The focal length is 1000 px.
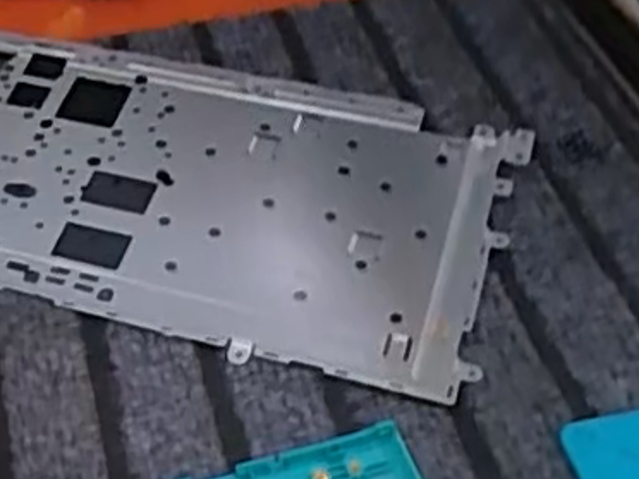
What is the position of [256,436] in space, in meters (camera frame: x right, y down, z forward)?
(-0.019, 0.060, 0.305)

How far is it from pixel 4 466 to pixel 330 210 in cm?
14.8

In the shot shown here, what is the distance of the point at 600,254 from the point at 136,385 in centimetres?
16.7

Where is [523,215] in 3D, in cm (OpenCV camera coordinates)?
(7.0, -0.8, 37.8)

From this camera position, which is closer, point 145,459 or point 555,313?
point 145,459

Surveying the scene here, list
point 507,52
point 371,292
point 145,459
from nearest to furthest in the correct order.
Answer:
point 145,459
point 371,292
point 507,52

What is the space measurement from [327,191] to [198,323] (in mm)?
76

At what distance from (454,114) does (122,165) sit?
0.436ft

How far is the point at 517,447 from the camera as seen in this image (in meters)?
0.312

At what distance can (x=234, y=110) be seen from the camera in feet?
1.322

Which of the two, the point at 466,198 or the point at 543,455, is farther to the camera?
the point at 466,198

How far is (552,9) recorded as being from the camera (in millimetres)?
478

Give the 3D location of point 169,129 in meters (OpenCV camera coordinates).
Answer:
(-0.060, -0.044, 0.397)

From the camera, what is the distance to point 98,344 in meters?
0.324

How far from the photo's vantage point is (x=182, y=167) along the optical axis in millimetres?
385

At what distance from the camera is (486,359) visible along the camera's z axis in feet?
1.094

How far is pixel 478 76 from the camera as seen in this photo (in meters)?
0.432

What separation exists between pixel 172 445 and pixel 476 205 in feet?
0.468

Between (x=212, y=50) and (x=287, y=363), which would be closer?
(x=287, y=363)

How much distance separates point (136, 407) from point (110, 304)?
0.042 metres

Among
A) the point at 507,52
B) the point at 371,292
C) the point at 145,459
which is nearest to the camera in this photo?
the point at 145,459

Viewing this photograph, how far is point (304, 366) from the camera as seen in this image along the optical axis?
1.058 feet

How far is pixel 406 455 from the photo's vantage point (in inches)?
11.77
